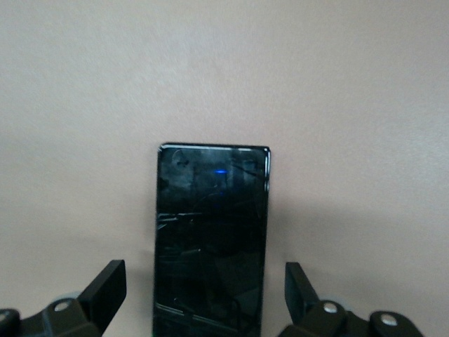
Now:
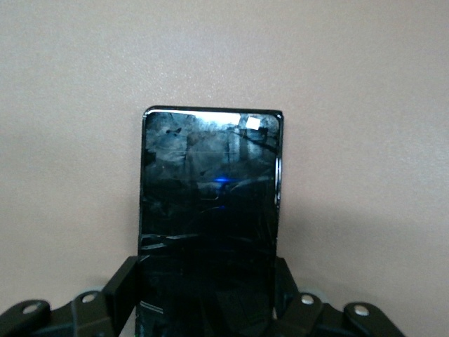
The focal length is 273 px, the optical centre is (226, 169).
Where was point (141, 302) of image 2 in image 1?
moved
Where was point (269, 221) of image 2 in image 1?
[261, 216]
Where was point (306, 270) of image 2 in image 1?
[295, 254]
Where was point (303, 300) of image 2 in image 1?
on the gripper
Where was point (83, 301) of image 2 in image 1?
on the gripper
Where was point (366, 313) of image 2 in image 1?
on the gripper
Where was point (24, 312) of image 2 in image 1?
on the gripper
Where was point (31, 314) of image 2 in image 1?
on the gripper
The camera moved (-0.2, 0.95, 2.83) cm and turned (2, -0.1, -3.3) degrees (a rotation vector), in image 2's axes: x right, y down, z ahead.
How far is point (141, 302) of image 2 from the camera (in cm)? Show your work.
Match in image 1: it moved, so can't triangulate
Estimated depth: about 14.3 cm
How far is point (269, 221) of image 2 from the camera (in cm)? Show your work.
Match in image 1: (261, 216)
Lens distortion: small
Without the rotation = (261, 216) rotated by (-2, 0.1, 3.3) degrees = (259, 228)
Parallax in x = 259 - 269 = -10 px
Pixels from centre = 259 - 226 = 33 px
Depth = (focal length * move right - pixels from centre * move ahead) / parallax = (273 * (-0.2) - 33 * 2.83) / (-10) = (-54.6 - 93.39) / (-10) = -147.99 / (-10) = 14.8 cm
